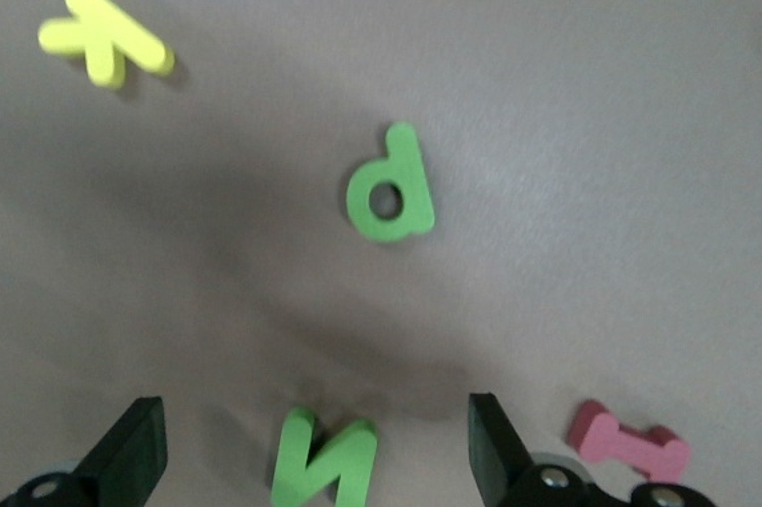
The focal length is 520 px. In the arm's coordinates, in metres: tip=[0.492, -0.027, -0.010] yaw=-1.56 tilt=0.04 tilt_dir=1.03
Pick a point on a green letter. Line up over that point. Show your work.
Green letter: at (344, 461)
Where the gripper would land: (317, 405)
Error right in the picture ~ 0.009 m
Error up in the picture ~ -0.014 m
Picture right, in the arm's axes = (cos(yaw), sin(yaw)) = (cos(-1.56), sin(-1.56)) = (0.011, -1.000)
Picture up, in the arm's axes = (-sin(yaw), cos(yaw)) = (1.000, 0.011)
Move = error right * picture right + error up * picture up = 0.009 * (0.011, -1.000) + (-0.014) * (1.000, 0.011) = (-0.014, -0.009) m
New position = tip + move = (0.492, -0.027) + (-0.014, -0.009) = (0.478, -0.036) m
Distance to move = sqrt((-0.014)**2 + (-0.009)**2) = 0.017 m
Lined up already (within 0.02 m)? 0.017 < 0.02, so yes
